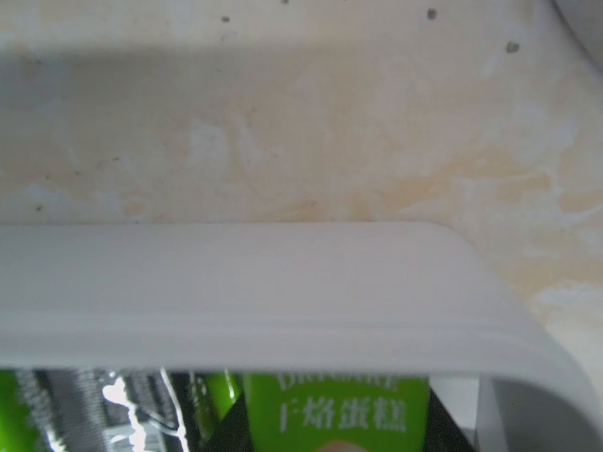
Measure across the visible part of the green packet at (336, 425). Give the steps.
Physical span ≈ 3.8 cm
Edges: (250, 425), (425, 425)
Apparent span = 425 − 250 = 175 px
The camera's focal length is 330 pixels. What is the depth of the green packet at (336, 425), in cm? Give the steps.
Depth = focal length × physical span ÷ apparent span = 330 × 3.8 ÷ 175 = 7.2 cm
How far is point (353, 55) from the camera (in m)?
0.089
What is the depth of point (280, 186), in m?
0.099
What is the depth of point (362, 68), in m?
0.090
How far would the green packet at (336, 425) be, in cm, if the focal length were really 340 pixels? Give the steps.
Depth = focal length × physical span ÷ apparent span = 340 × 3.8 ÷ 175 = 7.4 cm
